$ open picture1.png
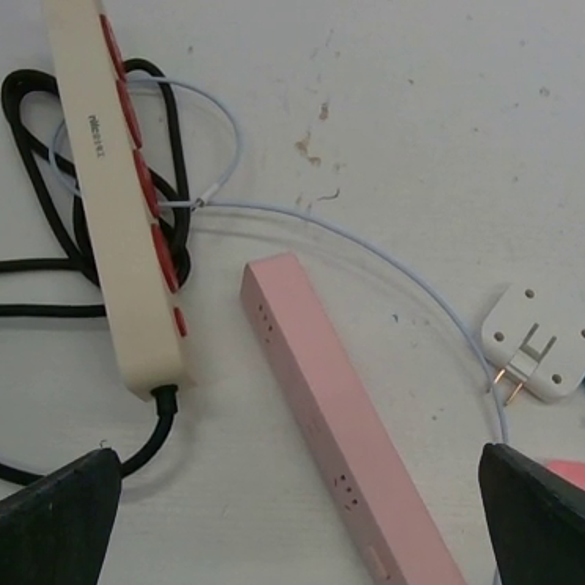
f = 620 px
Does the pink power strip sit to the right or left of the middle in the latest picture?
right
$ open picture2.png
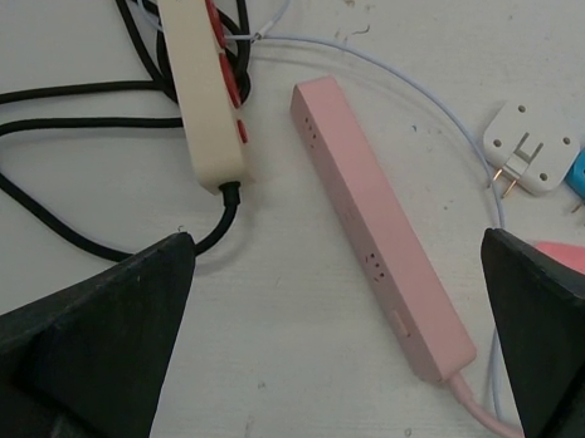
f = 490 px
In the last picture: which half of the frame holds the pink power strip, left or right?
right
